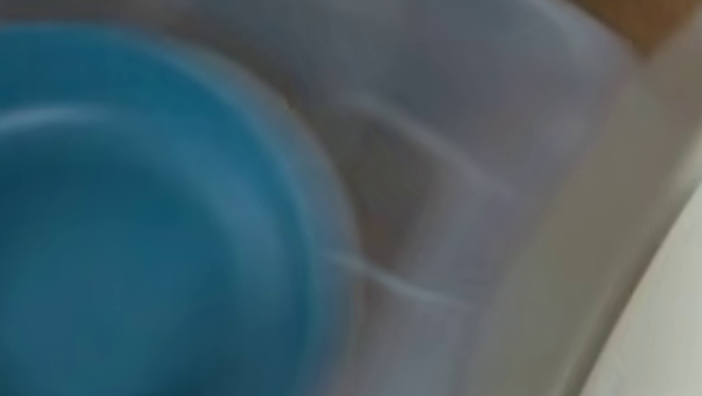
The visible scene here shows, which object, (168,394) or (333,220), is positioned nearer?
(168,394)

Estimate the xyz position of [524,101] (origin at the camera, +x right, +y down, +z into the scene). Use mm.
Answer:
(95, -52, 376)

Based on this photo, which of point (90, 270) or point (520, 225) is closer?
point (90, 270)

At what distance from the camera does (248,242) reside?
322 millimetres

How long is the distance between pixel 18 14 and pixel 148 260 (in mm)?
135

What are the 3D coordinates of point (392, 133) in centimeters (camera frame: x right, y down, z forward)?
(2.2, -3.3, 36.2)

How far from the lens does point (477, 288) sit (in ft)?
1.156

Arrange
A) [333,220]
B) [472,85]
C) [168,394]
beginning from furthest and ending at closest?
[472,85] > [333,220] > [168,394]

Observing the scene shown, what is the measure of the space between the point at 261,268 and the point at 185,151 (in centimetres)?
6.2

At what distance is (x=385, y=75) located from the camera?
1.209ft

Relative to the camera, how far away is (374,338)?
341mm

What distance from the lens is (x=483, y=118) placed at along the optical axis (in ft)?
1.218

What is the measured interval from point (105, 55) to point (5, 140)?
5.9cm

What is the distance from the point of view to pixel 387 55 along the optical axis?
0.371 m

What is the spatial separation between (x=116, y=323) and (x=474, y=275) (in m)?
0.169

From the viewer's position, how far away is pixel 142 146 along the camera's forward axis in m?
0.323

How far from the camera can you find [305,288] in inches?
12.52

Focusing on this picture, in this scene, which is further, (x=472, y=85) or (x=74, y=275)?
(x=472, y=85)

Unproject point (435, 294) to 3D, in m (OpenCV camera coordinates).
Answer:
(0.043, 0.048, 0.349)

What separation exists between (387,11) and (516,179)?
11.1 cm

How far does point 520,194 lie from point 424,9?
111 millimetres

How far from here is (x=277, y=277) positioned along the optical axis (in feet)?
1.049

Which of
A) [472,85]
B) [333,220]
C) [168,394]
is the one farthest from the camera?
[472,85]
